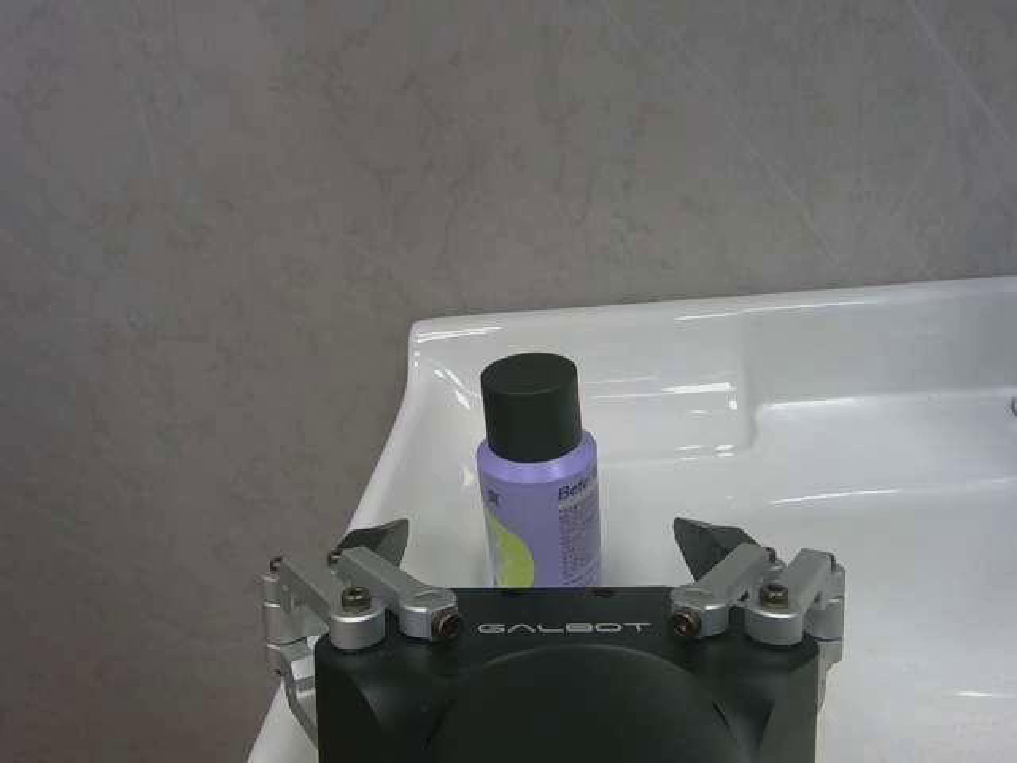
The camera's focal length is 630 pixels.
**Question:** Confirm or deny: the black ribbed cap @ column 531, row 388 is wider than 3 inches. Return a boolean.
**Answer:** False

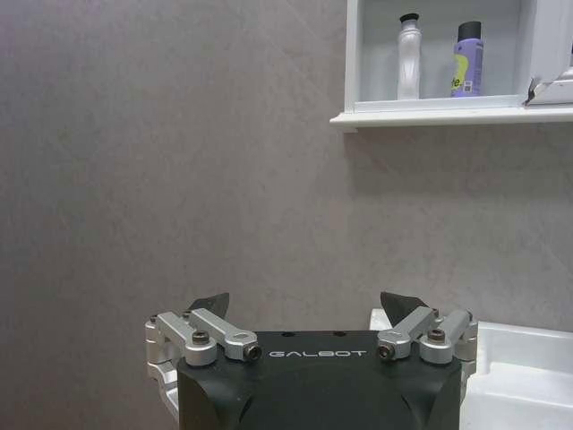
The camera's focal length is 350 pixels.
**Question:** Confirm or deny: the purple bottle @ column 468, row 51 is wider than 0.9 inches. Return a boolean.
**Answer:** True

